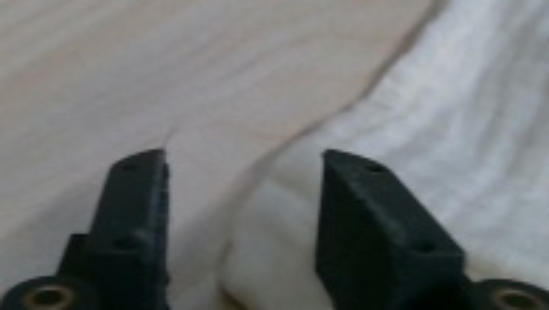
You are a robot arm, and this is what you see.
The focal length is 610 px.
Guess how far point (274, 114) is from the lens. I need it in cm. Point (274, 114) has a depth from the camera of 13.9 cm.
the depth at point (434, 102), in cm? The range from the camera to point (434, 102) is 14.9 cm.
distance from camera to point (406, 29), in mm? The camera is separated from point (406, 29) by 161 mm.
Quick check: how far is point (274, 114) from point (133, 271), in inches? The direct distance between point (274, 114) and point (133, 271) works out to 2.9 in.
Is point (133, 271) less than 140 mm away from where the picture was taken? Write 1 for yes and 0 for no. 1
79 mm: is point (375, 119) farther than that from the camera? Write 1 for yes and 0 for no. 1
